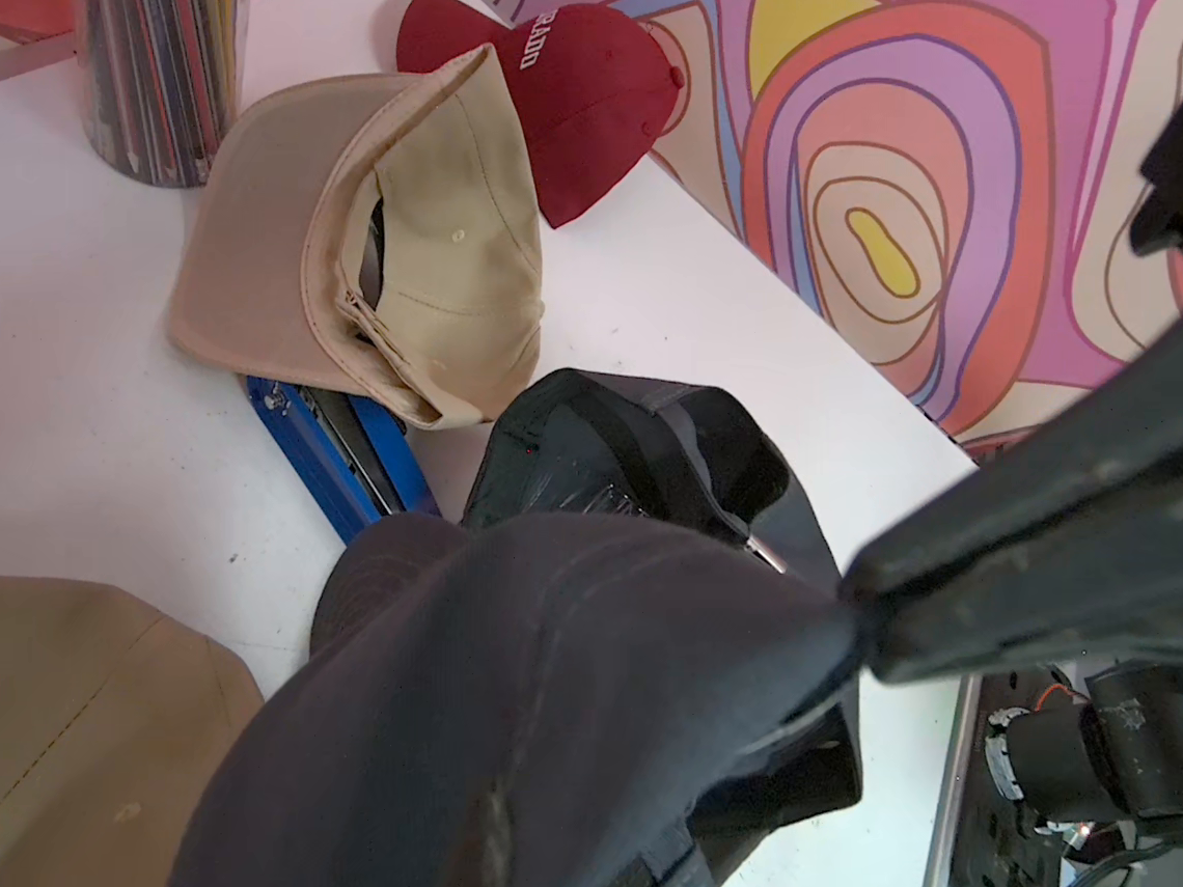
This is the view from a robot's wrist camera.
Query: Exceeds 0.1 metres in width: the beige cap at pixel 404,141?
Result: Yes
